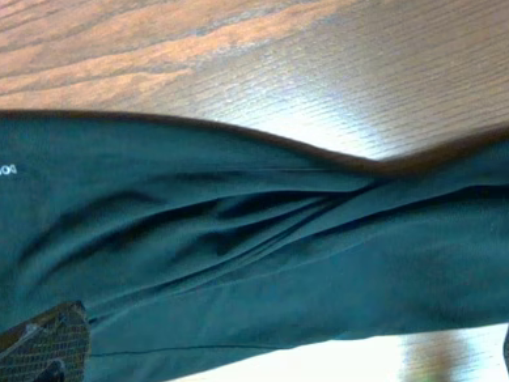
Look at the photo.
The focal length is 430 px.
Q: Estimate the left/right move needed to align the gripper with the black fabric at (236, 251). Roughly is fine. Say it as you would aloud.
A: five centimetres to the left
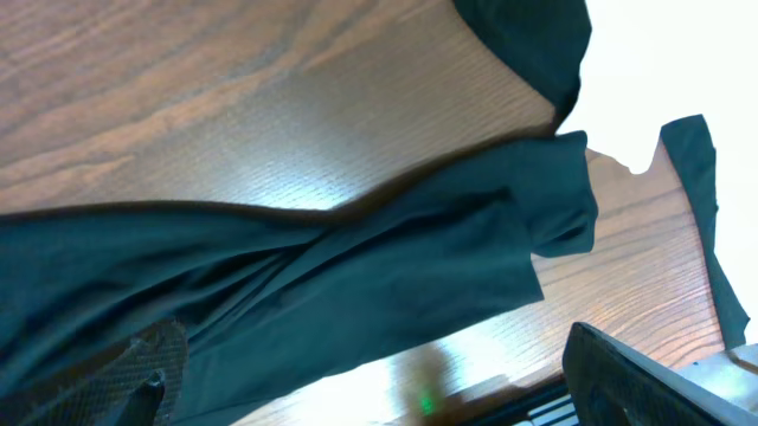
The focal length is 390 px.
Q: Estimate the left/right move needed to align the gripper with the black fabric at (301, 297). Roughly is fine. Say it as you would aloud.
A: six centimetres to the left
